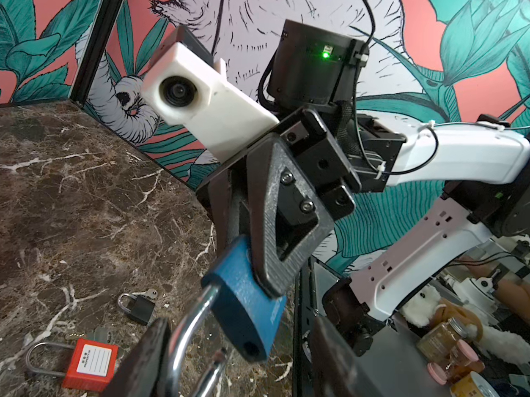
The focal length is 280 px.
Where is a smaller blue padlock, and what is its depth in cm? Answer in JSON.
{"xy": [247, 312], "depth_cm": 10.6}
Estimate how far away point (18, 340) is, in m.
0.302
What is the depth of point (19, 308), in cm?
32.4
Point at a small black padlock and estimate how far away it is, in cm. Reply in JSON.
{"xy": [140, 312], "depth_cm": 38.9}
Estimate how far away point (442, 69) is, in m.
0.616
